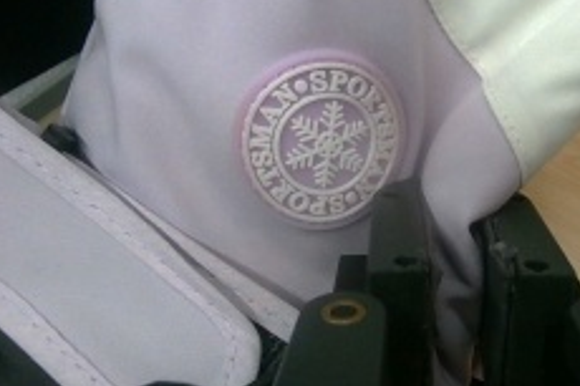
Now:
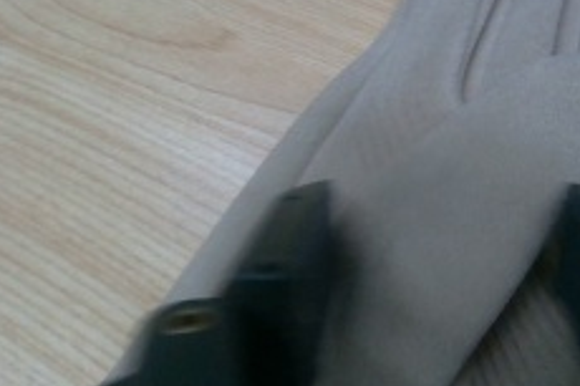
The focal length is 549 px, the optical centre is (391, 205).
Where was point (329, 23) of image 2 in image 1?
out of view
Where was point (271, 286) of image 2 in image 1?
on the gripper
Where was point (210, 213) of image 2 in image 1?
out of view
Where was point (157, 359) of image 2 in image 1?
on the gripper
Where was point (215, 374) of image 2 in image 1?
on the gripper
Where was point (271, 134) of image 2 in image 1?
out of view
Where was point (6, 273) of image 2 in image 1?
out of view
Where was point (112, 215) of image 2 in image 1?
out of view
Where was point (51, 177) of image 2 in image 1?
out of view
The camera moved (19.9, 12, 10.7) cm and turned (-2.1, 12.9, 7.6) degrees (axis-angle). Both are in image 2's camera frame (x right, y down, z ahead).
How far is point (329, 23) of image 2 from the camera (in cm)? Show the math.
In image 1: out of view, so can't triangulate
Depth ≈ 15.1 cm
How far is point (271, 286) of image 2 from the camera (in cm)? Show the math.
In image 1: it moves with the camera, so can't triangulate
Depth ≈ 6.7 cm
